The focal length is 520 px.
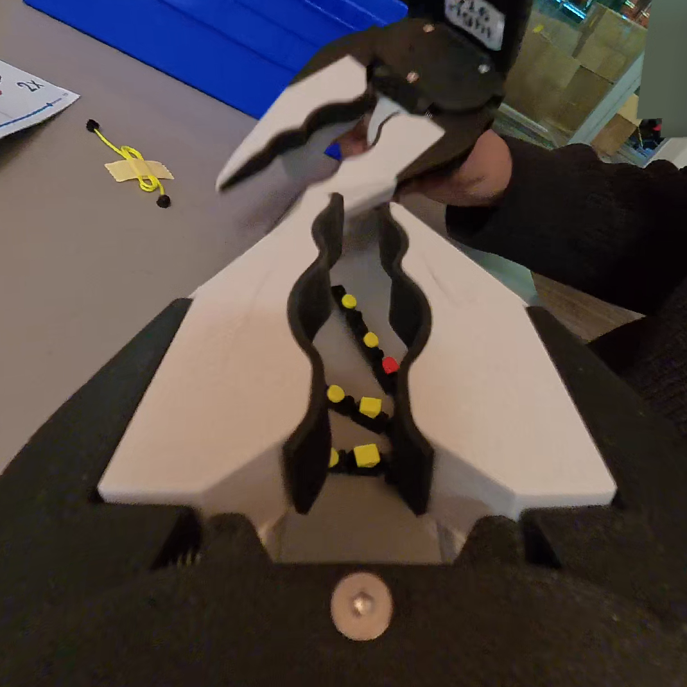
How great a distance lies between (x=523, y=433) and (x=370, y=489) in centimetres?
16.6

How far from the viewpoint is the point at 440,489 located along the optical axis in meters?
0.076

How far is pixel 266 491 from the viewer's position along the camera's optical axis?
0.237 ft

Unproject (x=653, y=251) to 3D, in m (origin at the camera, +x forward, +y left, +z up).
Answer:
(0.338, -0.212, 0.064)

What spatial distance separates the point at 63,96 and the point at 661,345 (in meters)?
0.361

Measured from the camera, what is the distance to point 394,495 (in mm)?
236

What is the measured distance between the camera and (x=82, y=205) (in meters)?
0.254

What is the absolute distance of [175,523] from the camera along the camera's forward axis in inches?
2.62

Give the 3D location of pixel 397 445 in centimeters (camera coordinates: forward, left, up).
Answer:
(23.4, -2.4, -4.2)

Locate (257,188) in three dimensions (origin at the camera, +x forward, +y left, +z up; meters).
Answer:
(0.334, 0.057, 0.104)

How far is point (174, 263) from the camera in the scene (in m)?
0.259

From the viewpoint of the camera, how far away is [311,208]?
0.121m

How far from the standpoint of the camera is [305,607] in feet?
0.182

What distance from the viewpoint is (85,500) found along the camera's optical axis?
6.9cm
